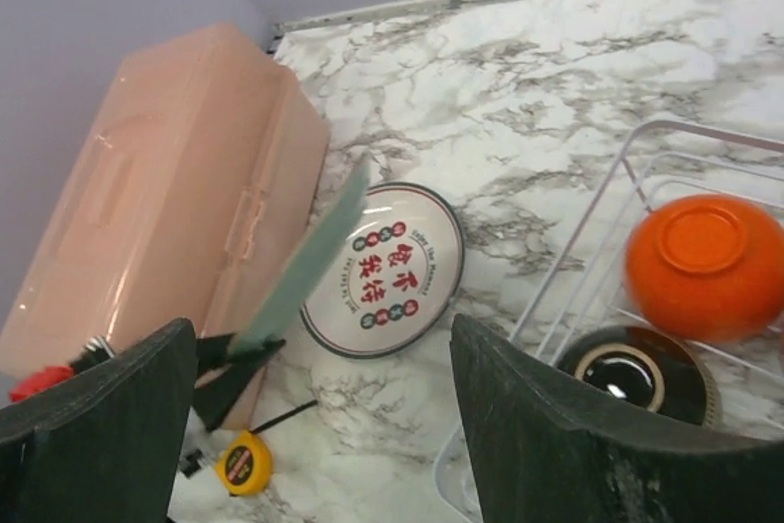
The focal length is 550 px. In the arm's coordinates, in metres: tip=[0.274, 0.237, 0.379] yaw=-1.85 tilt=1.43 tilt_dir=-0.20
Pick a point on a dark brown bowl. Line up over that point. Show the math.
Dark brown bowl: at (638, 373)
Where the gripper would land: (579, 486)
Offset right in the picture ≈ 0.065 m
Offset up in the picture ≈ 0.052 m
Picture right, in the arm's axes = (cos(yaw), sin(yaw)) = (cos(-1.85), sin(-1.85)) = (-0.276, -0.961)
Picture up, in the arm's axes = (-sin(yaw), cos(yaw)) = (0.961, -0.276)
Move = offset right × picture right + offset up × picture up = 0.065 × (-0.276, -0.961) + 0.052 × (0.961, -0.276) = (0.032, -0.077) m
Goal = tip + move = (0.274, 0.237) + (0.032, -0.077) = (0.306, 0.160) m
Distance to move = √(0.032² + (-0.077)²) = 0.083 m
Lined up before moving (within 0.02 m)? 0.083 ≥ 0.02, so no
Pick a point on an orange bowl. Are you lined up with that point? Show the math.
Orange bowl: at (705, 262)
Where the gripper would land: (579, 486)
Offset right in the picture ≈ 0.123 m
Offset up in the picture ≈ 0.118 m
Picture right, in the arm's axes = (cos(yaw), sin(yaw)) = (cos(-1.85), sin(-1.85)) = (-0.276, -0.961)
Picture up, in the arm's axes = (-sin(yaw), cos(yaw)) = (0.961, -0.276)
Move = offset right × picture right + offset up × picture up = 0.123 × (-0.276, -0.961) + 0.118 × (0.961, -0.276) = (0.079, -0.151) m
Goal = tip + move = (0.274, 0.237) + (0.079, -0.151) = (0.353, 0.086) m
Distance to move = √(0.079² + (-0.151)²) = 0.170 m
Lined up (within 0.02 m)? 0.170 ≥ 0.02, so no
